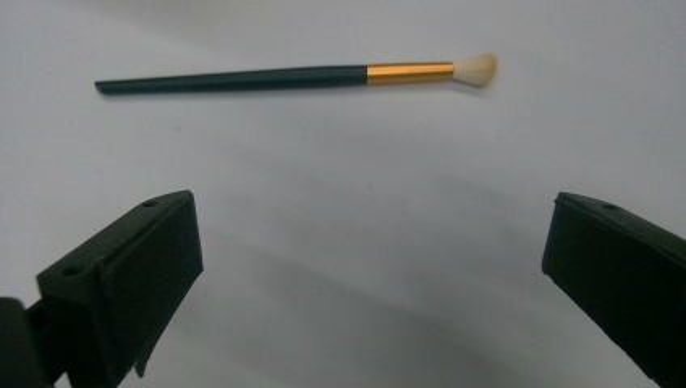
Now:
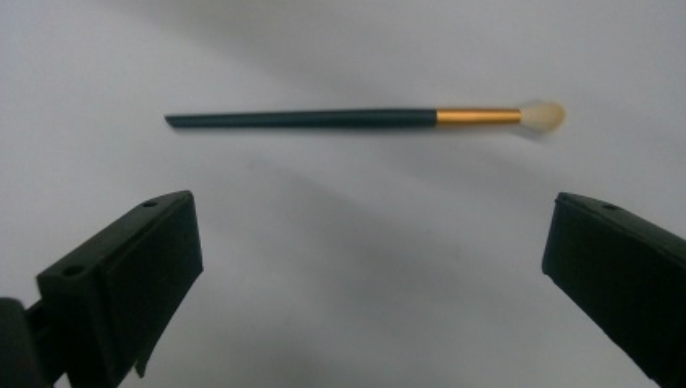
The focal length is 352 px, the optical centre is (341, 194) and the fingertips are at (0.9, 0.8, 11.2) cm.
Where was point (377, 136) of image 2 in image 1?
[309, 95]
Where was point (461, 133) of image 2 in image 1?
[396, 90]
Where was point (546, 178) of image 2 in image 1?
[494, 139]
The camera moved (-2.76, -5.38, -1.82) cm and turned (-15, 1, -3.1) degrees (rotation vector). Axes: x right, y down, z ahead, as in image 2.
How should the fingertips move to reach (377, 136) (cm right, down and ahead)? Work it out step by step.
Same point in image 1: (309, 95)
Lens distortion: small
With the camera's turn undone = (309, 95) rotated by (15, -1, 3.1) degrees = (307, -17)
Disparity in y = -17 - 136 = -153 px
Pixels from centre = -17 - 194 = -211 px
Depth = (focal length · move down - pixels from centre · move ahead) / disparity = (352 · (-5.38) - (-211) · (-1.82)) / (-153) = (-1893.76 - 384.02) / (-153) = -2277.78 / (-153) = 14.9 cm
Right of the camera = (x - centre x) · depth / focal length = (377 - 341) · 14.9 / 352 = 1.5 cm
Down from the camera = (y - centre y) · depth / focal length = (136 - 194) · 14.9 / 352 = -2.5 cm
From the fingertips = (right, down, depth) - fingertips = (1.5, -2.5, 14.9) - (0.9, 0.8, 11.2) = (0.6, -3.3, 3.7) cm
Between the fingers? no
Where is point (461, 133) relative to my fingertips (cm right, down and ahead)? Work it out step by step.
Same point in image 1: (396, 90)
Lens distortion: small
With the camera's turn undone = (396, 90) rotated by (15, -1, 3.1) degrees = (405, -17)
Disparity in y = -17 - 133 = -150 px
Pixels from centre = -17 - 194 = -211 px
Depth = (focal length · move down - pixels from centre · move ahead) / disparity = (352 · (-5.38) - (-211) · (-1.82)) / (-150) = (-1893.76 - 384.02) / (-150) = -2277.78 / (-150) = 15.2 cm
Right of the camera = (x - centre x) · depth / focal length = (461 - 341) · 15.2 / 352 = 5.2 cm
Down from the camera = (y - centre y) · depth / focal length = (133 - 194) · 15.2 / 352 = -2.6 cm
From the fingertips = (right, down, depth) - fingertips = (5.2, -2.6, 15.2) - (0.9, 0.8, 11.2) = (4.3, -3.4, 4.0) cm
Between the fingers? no
